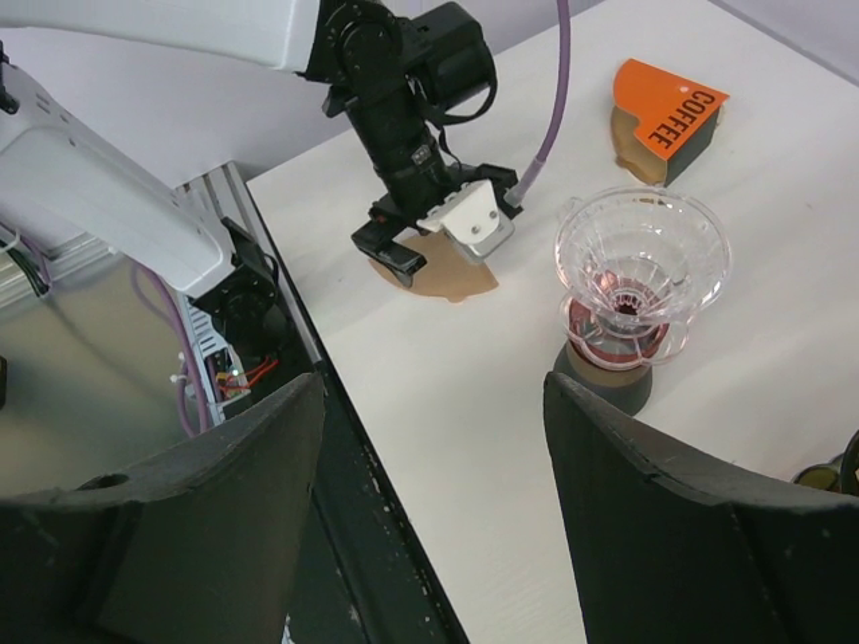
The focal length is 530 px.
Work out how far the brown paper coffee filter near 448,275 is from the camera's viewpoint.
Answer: The brown paper coffee filter near 448,275 has a depth from the camera of 58.8 centimeters.
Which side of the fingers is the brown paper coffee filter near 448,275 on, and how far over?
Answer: The side-to-side move that centers the gripper on the brown paper coffee filter near 448,275 is 1.6 centimeters right.
